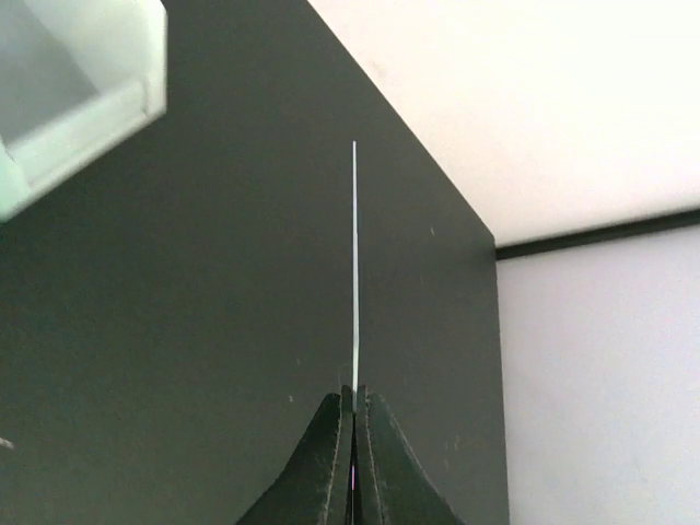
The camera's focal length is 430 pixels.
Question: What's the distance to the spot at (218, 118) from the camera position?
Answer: 14 in

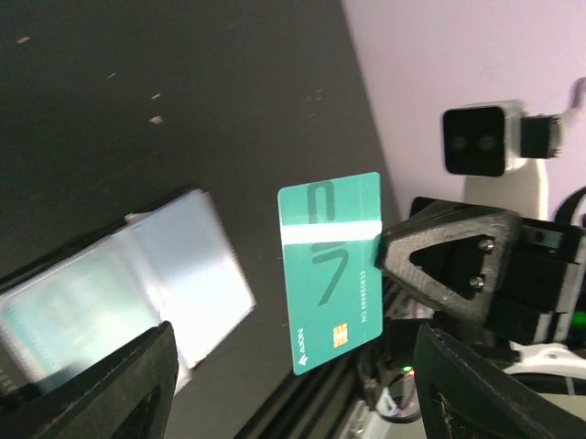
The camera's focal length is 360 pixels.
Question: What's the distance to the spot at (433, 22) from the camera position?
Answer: 25 in

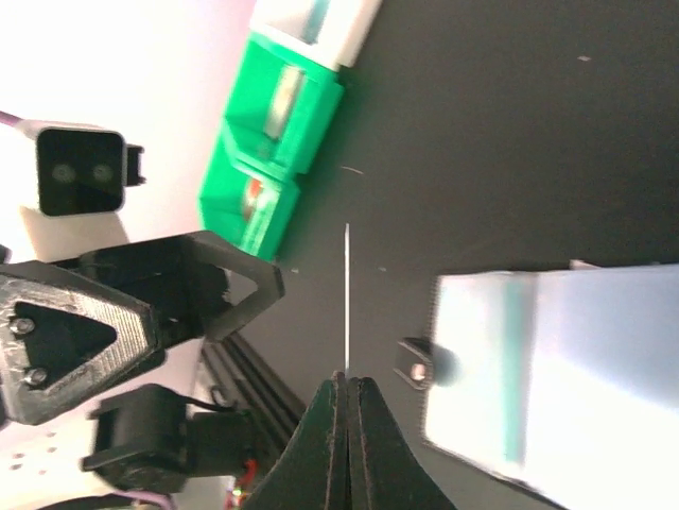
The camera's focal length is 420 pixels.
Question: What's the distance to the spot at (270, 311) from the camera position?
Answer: 19 in

